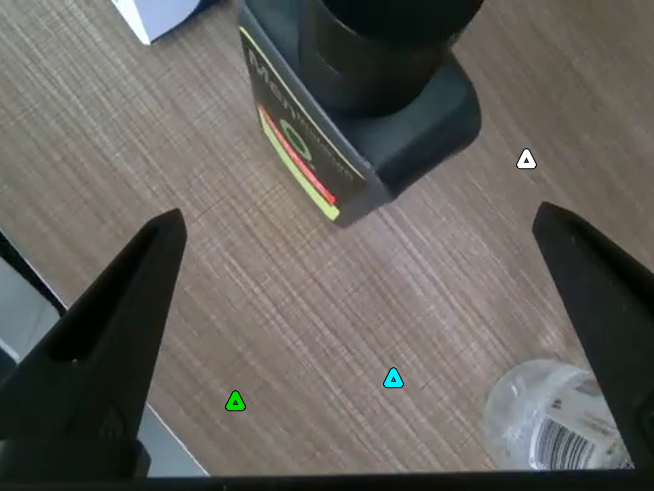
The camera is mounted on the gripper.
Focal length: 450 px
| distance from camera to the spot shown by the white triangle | 22 cm |
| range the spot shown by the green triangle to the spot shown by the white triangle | 18 cm |
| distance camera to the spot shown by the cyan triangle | 21 cm |
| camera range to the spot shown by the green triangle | 20 cm |
